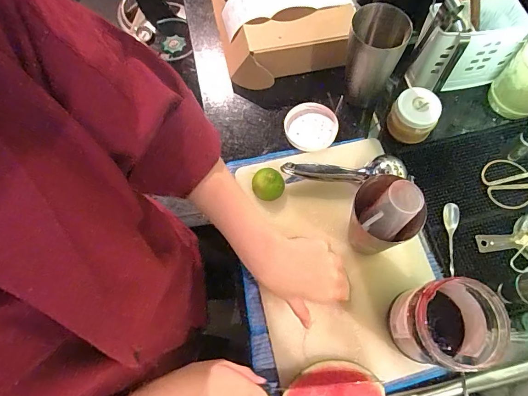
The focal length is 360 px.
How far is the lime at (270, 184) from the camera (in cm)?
55.2
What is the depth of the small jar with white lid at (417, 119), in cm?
59.5
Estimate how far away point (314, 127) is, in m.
0.616
